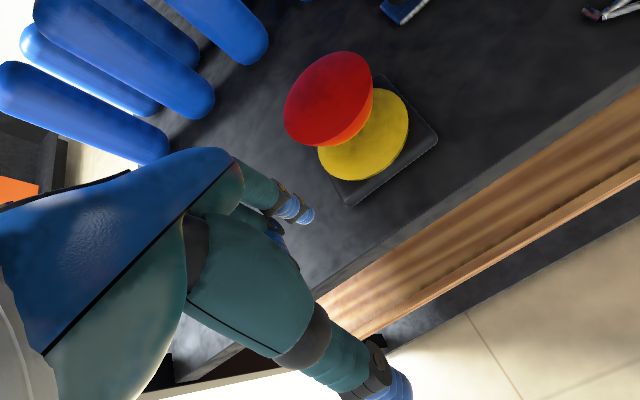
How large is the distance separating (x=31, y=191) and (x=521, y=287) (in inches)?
151.53

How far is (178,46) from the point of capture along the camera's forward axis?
66.5 cm

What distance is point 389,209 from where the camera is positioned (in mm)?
356

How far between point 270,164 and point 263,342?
415mm

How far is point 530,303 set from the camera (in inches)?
37.84

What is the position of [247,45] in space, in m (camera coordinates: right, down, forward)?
(-0.124, -0.264, 0.542)

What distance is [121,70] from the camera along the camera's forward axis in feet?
1.634

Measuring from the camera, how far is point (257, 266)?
85mm

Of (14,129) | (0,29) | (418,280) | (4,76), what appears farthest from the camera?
(14,129)

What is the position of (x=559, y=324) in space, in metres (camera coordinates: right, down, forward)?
(0.688, 0.357, 0.910)

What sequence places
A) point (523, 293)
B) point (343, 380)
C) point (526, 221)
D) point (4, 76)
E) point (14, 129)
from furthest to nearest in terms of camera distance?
1. point (14, 129)
2. point (523, 293)
3. point (526, 221)
4. point (4, 76)
5. point (343, 380)

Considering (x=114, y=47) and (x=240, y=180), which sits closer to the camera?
(x=240, y=180)

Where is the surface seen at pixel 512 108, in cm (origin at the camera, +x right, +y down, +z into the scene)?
(19.1, -9.1, 31.4)

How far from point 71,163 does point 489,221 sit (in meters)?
4.566

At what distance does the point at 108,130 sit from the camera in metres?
0.567

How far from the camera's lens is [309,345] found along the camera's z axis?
0.096 metres

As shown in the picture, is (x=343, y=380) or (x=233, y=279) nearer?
(x=233, y=279)

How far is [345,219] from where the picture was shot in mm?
384

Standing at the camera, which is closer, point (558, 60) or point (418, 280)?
point (558, 60)

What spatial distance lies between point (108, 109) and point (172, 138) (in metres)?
0.136

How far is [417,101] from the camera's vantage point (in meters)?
0.377

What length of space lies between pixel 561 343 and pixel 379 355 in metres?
1.075
